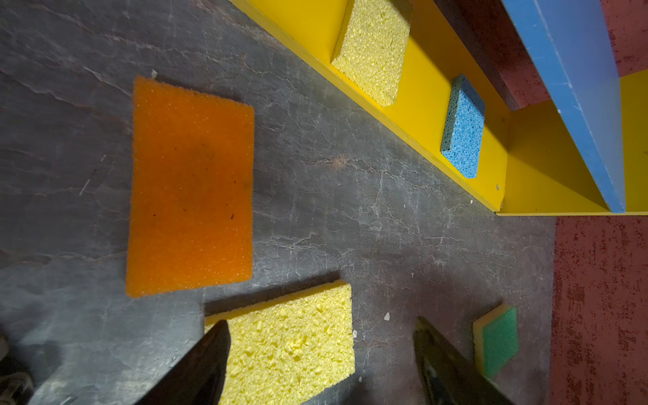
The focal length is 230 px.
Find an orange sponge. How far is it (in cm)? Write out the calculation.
Position in the image: (190, 239)
Edges: (188, 288), (196, 91)
Apparent span = √((196 − 188)² + (288 − 91)²) = 197 px
Real span ≈ 11.4 cm
Distance from the camera = focal length × real span / apparent span = 230 × 11.4 / 197 = 13.3 cm
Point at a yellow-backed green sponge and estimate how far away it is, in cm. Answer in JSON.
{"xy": [496, 326], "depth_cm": 35.6}
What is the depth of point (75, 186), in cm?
12.6
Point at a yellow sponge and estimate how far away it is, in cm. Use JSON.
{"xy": [374, 34], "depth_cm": 22.6}
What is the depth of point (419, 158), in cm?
30.3
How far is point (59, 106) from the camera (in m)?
0.125
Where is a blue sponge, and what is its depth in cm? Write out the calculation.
Position in the image: (466, 110)
Edges: (457, 169), (470, 83)
Apparent span = √((470 − 457)² + (169 − 83)²) = 87 px
Real span ≈ 12.3 cm
Distance from the camera = focal length × real span / apparent span = 230 × 12.3 / 87 = 32.5 cm
